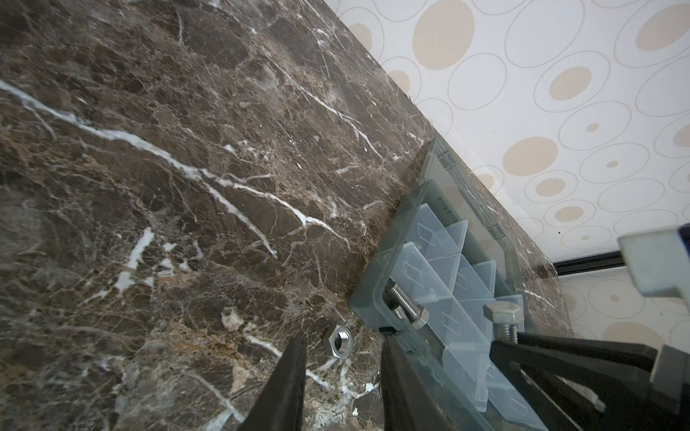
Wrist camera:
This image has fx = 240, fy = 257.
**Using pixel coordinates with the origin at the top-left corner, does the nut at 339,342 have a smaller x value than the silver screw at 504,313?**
yes

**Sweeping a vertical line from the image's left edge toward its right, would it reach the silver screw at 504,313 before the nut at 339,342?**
no

